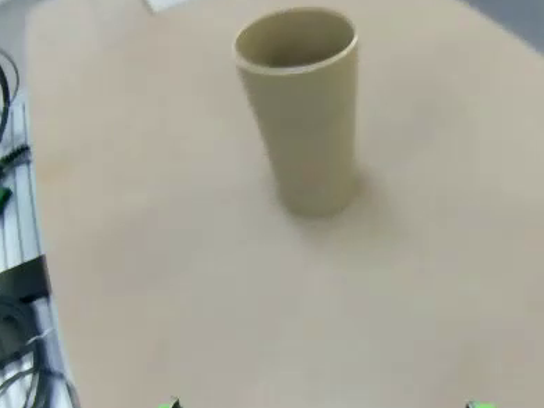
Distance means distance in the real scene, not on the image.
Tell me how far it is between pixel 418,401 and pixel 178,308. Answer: 201 millimetres.
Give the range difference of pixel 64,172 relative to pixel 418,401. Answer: 224 millimetres.
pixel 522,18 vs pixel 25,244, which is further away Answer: Pixel 522,18.
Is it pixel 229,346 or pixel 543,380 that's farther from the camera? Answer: Pixel 229,346.
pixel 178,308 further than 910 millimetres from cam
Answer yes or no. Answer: No.
